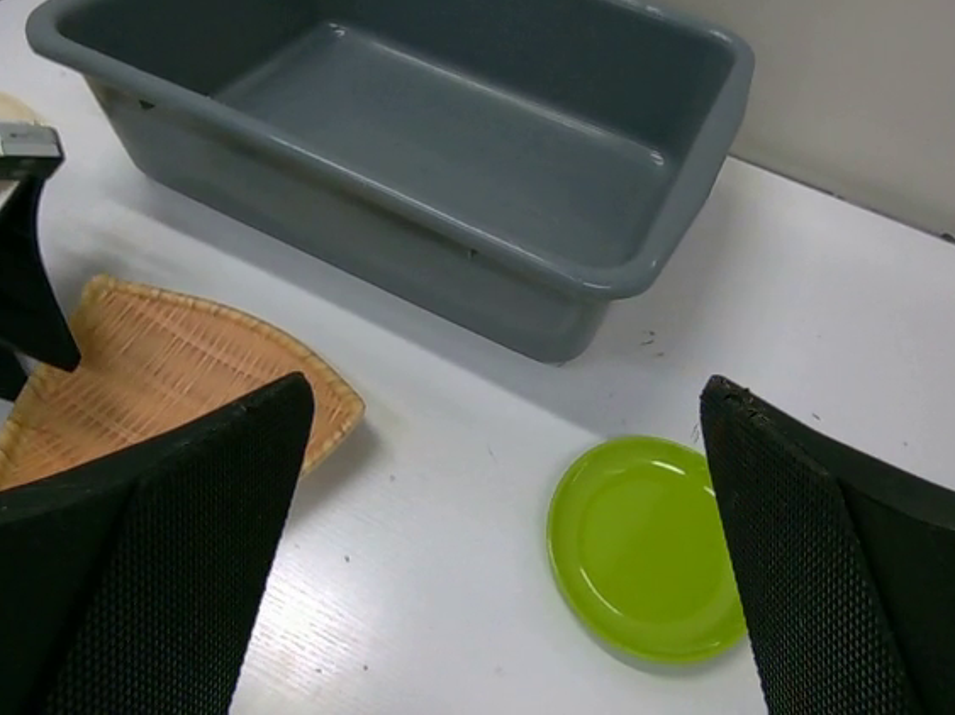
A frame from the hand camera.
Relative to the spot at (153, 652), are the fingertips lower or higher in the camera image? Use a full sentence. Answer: In the camera image, the fingertips appear higher than the spot at (153, 652).
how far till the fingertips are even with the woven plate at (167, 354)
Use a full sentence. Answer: Along where the gripper points, the separation between its tips and the woven plate at (167, 354) is 19.4 cm.
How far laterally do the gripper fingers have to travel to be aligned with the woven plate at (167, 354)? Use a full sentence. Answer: Measured sideways from the fingers, the position of the woven plate at (167, 354) is 25.6 cm to the left.
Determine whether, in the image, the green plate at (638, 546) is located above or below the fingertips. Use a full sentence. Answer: The green plate at (638, 546) appears below the fingertips in the image.
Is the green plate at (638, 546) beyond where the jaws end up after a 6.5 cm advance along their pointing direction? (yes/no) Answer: yes
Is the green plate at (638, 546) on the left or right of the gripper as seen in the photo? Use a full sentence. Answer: From the hand's current position, the green plate at (638, 546) is to the right.
